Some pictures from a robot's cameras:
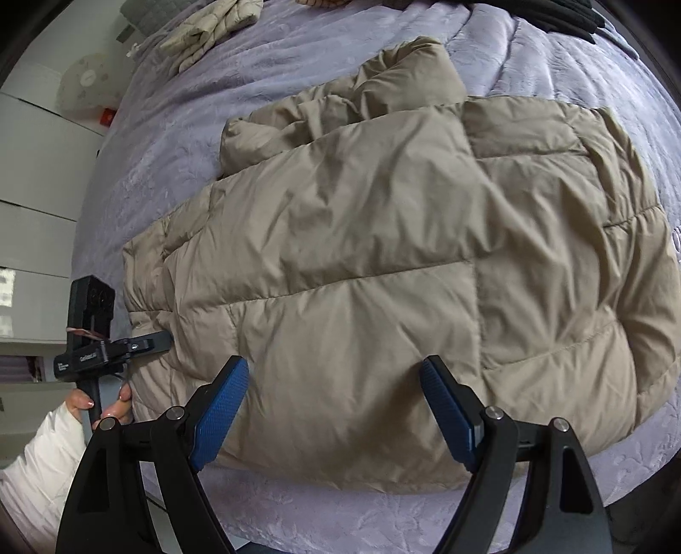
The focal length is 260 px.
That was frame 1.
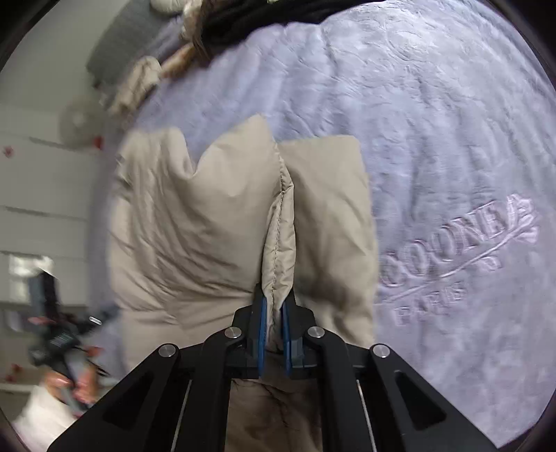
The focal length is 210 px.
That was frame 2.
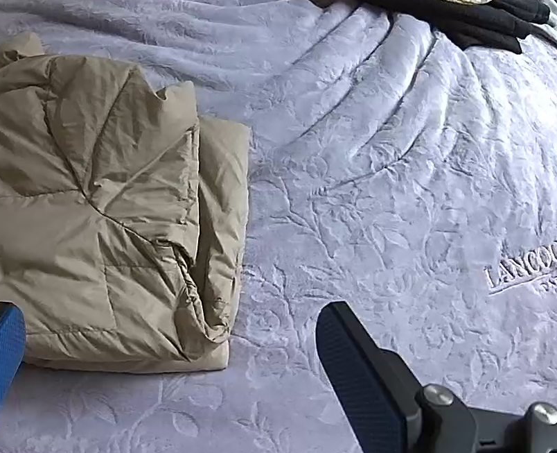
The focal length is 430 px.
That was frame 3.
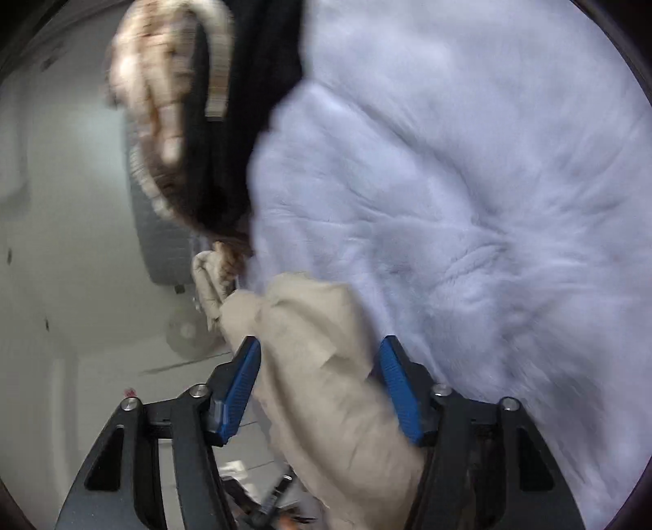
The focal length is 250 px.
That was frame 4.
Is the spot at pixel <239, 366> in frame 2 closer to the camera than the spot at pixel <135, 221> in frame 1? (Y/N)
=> Y
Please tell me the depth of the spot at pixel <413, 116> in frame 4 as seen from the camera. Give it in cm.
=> 7.5 centimeters
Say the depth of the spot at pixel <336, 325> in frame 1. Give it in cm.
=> 14.3 centimeters
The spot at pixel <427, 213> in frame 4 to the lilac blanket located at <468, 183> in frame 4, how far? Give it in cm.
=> 2.0 centimeters
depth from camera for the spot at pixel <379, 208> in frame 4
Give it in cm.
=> 10.4 centimeters
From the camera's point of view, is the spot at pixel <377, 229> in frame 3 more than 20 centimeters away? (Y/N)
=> Y
